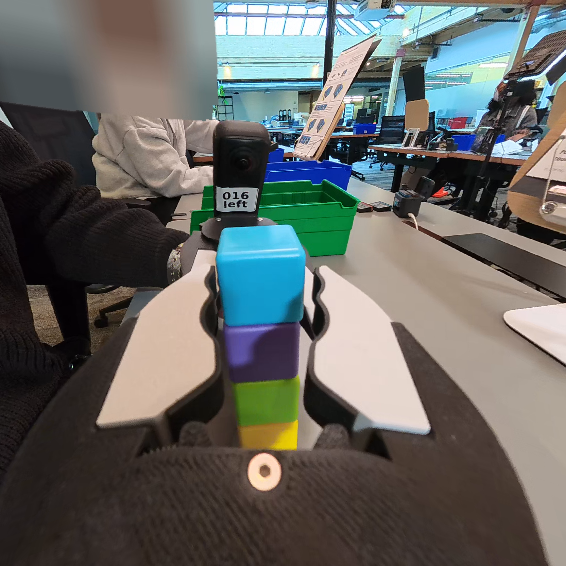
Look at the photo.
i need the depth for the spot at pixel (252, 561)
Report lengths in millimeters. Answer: 40 millimeters
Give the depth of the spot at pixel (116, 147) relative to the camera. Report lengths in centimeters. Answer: 84.7 centimeters
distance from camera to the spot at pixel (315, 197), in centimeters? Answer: 65.4 centimeters
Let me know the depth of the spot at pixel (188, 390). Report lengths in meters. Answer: 0.068 meters
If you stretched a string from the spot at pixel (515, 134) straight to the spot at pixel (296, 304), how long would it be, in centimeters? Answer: 258.4 centimeters
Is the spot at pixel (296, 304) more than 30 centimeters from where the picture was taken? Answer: nope
